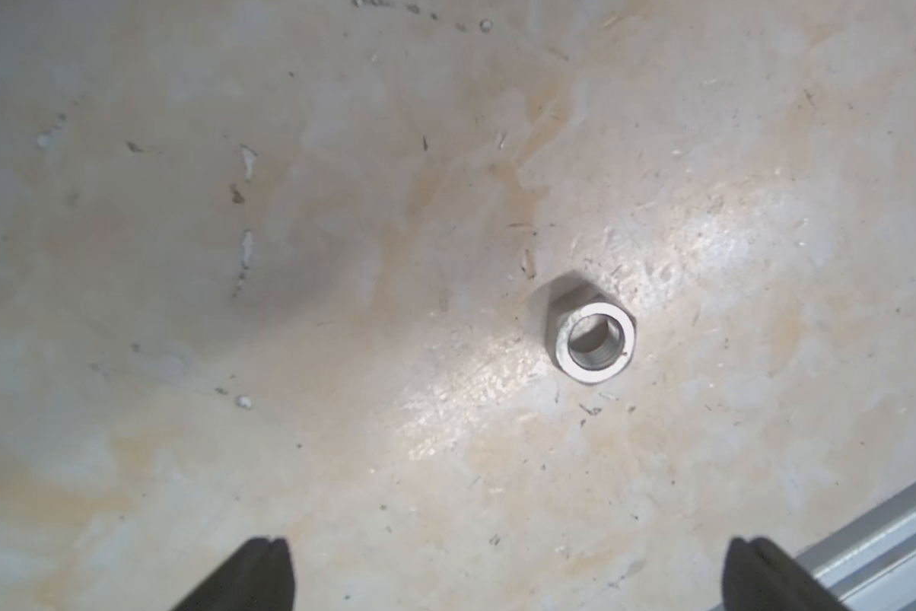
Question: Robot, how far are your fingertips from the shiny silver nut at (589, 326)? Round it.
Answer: Around 7cm

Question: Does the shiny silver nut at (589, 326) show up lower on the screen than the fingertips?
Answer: No

